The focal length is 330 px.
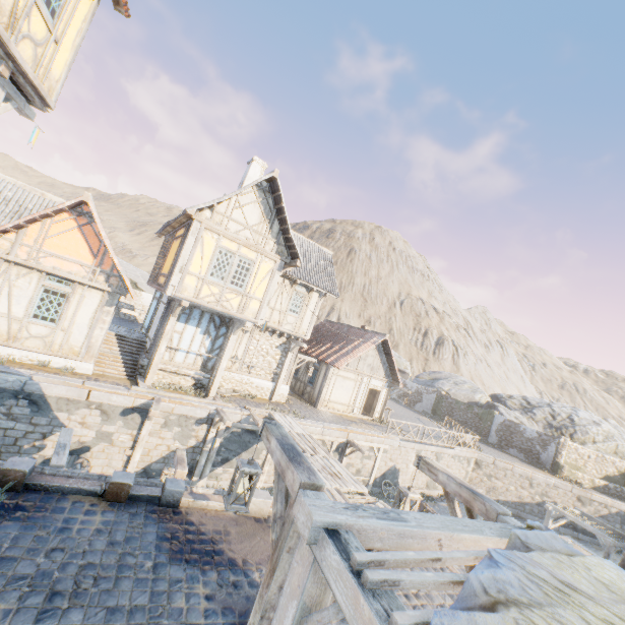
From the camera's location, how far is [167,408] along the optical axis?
498 inches

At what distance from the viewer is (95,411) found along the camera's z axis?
1155 cm

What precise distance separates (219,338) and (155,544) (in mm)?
10500

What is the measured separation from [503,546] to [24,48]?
9.83m

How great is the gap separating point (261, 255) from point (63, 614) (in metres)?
11.8

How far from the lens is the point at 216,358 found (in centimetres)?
1551

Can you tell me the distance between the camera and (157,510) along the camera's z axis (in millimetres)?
6487

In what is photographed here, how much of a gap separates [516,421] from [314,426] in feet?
90.7

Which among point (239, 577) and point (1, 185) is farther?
point (1, 185)

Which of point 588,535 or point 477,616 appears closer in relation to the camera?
point 477,616

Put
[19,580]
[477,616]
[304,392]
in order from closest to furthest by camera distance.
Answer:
[477,616], [19,580], [304,392]

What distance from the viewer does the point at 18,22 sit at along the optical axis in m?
5.23

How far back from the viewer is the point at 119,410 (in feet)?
39.1

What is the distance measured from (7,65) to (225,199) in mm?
6982

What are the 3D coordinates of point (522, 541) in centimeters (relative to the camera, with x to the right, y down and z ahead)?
(199, 216, 305)

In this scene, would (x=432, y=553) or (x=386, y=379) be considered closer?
(x=432, y=553)

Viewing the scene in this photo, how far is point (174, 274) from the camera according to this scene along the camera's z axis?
1236 centimetres

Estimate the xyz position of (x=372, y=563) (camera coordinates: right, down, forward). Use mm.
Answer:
(381, 1595, 2067)

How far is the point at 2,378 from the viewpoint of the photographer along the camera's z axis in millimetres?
10100

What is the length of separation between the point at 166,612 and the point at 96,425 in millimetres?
9045

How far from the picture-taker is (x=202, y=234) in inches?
499

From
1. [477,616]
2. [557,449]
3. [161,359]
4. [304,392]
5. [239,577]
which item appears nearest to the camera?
[477,616]

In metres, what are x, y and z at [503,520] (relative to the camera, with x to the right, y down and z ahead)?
(2.27, 2.47, 3.83)
